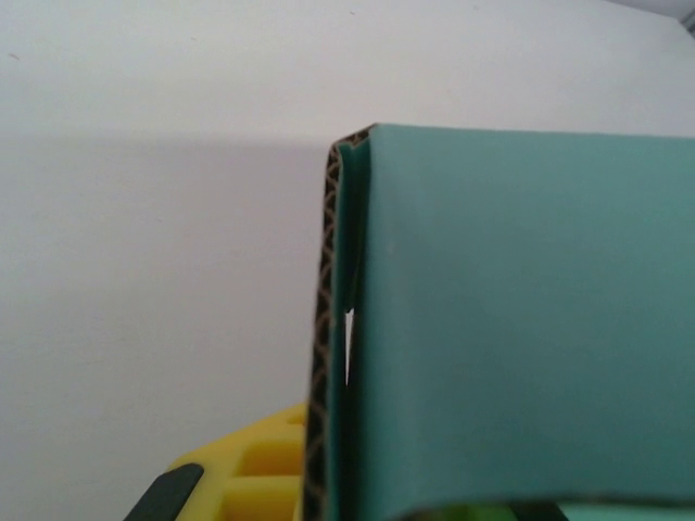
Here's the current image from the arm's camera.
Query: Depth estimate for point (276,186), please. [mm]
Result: Looks like 193 mm.
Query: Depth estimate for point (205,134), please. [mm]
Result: Looks like 192 mm.
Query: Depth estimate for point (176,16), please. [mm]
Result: Looks like 220 mm.
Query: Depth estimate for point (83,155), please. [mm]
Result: Looks like 165 mm.
